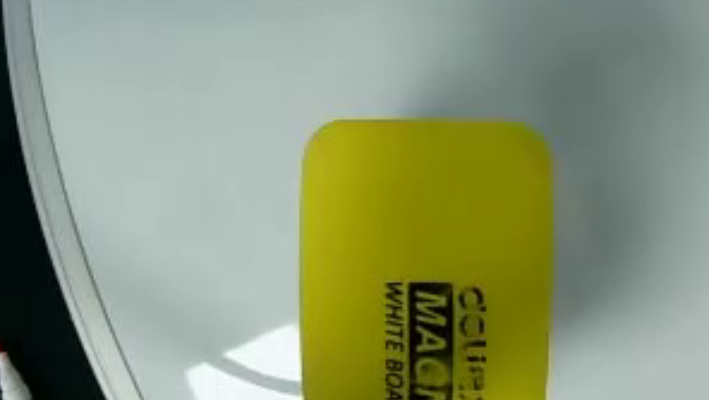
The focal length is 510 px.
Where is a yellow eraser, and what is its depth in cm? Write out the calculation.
Location: (427, 214)
Edge pixels: (302, 369), (544, 373)
Size in pixels = √((544 − 302)² + (373 − 369)²) = 242 px
True size ≈ 4.3 cm
Distance from the camera = focal length × true size / size in pixels = 510 × 4.3 / 242 = 9.1 cm
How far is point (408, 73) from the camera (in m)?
0.18
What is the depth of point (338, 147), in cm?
8.7
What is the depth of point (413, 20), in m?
0.18
